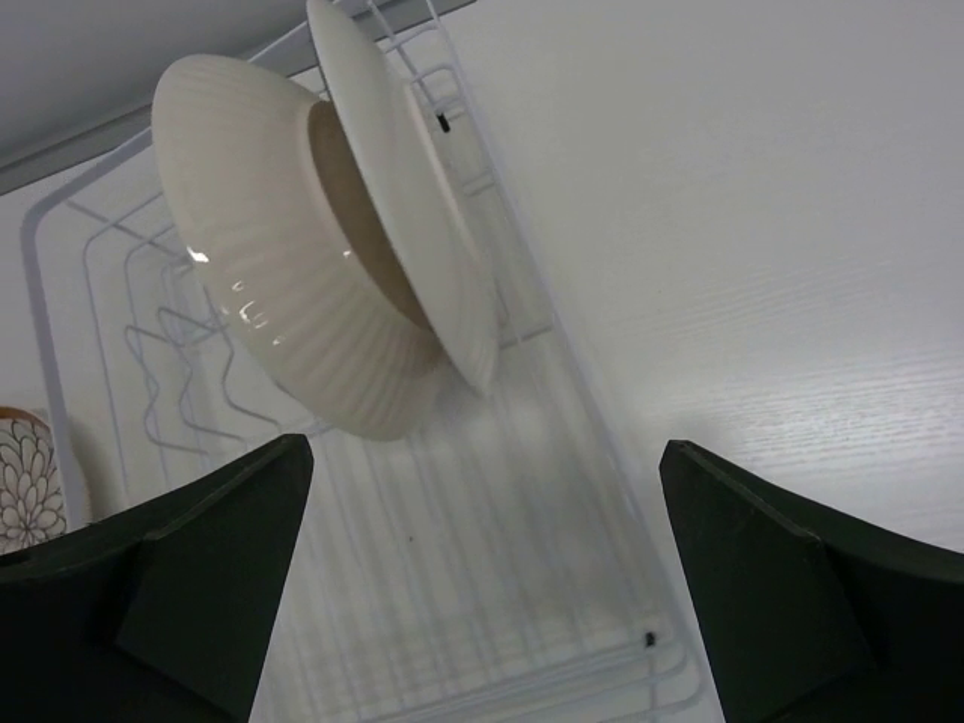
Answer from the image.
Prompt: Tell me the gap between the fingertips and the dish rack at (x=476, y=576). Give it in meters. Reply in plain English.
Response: From the end effector fingertips to the dish rack it is 0.241 metres.

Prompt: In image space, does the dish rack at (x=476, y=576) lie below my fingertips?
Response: Yes.

